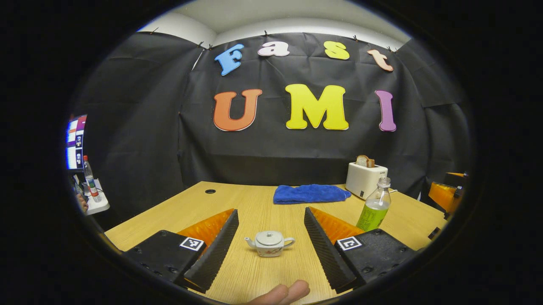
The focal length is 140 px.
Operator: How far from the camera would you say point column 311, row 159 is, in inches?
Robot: 26.8
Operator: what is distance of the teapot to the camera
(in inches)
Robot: 8.0
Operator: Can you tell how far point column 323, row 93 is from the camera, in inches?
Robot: 25.6
